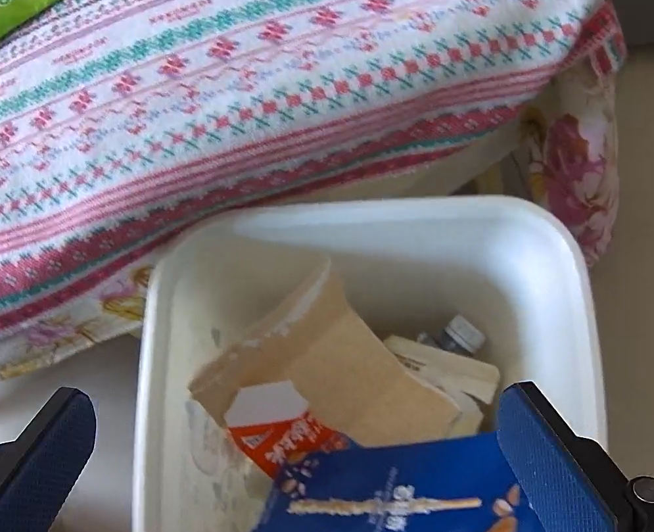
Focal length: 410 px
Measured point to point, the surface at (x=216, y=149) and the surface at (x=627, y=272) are 473 millimeters apart.
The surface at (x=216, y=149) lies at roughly 204 millimeters from the camera.
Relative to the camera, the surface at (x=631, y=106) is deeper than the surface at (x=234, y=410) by 246 millimeters.
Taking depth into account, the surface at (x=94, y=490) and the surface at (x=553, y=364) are 496 millimeters apart.
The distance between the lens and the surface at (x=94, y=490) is 457 millimeters.
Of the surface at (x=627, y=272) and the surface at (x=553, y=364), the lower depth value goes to the surface at (x=553, y=364).
